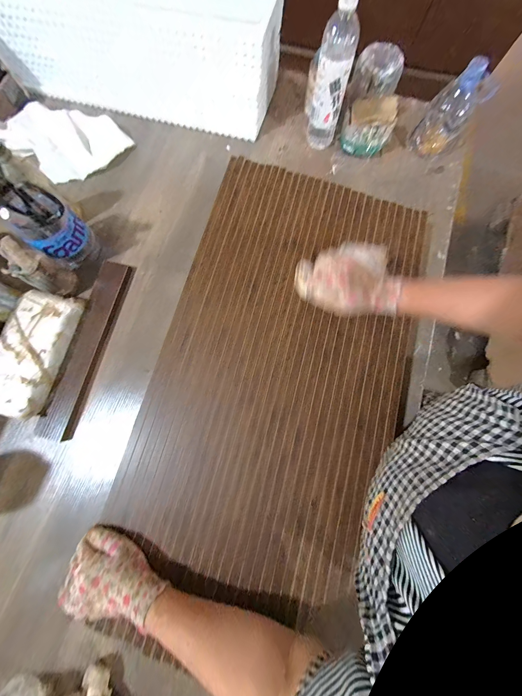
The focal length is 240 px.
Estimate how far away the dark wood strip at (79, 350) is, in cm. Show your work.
Edge pixels: (123, 264), (49, 440)
Actual size ≈ 39.0 cm
Size in the image = √((123 - 49)² + (440 - 264)²) = 191 px
Depth = focal length · actual size / size in the image = 240 · 39.0 / 191 = 49.0 cm
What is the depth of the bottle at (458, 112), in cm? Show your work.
Edge pixels: (488, 58), (411, 151)
Actual size ≈ 26.3 cm
Size in the image = √((488 - 411)² + (151 - 58)²) = 121 px
Depth = focal length · actual size / size in the image = 240 · 26.3 / 121 = 52.2 cm
